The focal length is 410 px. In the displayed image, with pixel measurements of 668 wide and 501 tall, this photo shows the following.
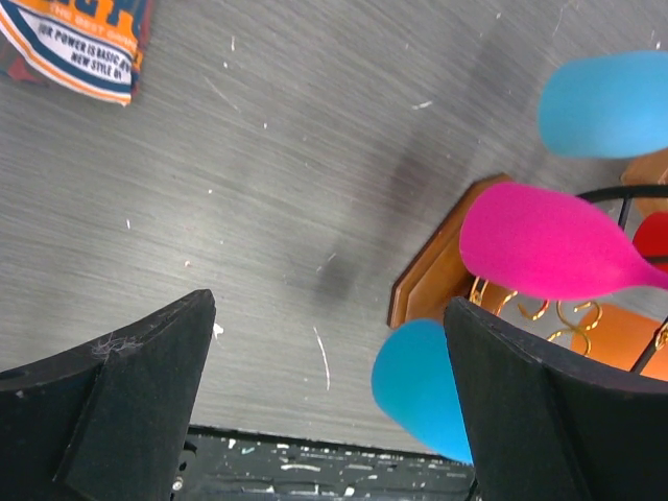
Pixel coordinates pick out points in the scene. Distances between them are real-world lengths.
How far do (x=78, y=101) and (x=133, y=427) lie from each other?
28.9cm

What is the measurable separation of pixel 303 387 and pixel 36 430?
39.0 centimetres

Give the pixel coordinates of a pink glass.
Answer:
[544,245]

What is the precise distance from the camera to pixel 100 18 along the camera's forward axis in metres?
0.269

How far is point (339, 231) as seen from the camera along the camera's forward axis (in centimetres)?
40.3

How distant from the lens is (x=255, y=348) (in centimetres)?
39.9

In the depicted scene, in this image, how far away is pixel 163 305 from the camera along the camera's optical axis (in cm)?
35.4

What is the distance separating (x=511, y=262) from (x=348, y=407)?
0.268 meters

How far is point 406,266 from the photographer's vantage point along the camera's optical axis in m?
0.445

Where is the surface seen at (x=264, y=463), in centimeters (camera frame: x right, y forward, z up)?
(-7.5, 43.7, -22.7)

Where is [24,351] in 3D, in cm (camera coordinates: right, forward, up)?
(-24.6, 32.1, -7.8)

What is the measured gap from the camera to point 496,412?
103mm

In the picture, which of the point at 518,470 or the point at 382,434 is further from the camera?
the point at 382,434

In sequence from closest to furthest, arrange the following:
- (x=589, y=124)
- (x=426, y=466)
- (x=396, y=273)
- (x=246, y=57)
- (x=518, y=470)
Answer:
1. (x=518, y=470)
2. (x=589, y=124)
3. (x=246, y=57)
4. (x=396, y=273)
5. (x=426, y=466)

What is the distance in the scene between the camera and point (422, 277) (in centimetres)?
43.8

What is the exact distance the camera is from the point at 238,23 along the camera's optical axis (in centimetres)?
32.1

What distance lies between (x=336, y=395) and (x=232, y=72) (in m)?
0.338

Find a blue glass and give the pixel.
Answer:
(616, 104)

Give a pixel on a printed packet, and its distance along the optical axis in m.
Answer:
[77, 47], 0.269 m

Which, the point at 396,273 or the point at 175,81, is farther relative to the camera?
the point at 396,273
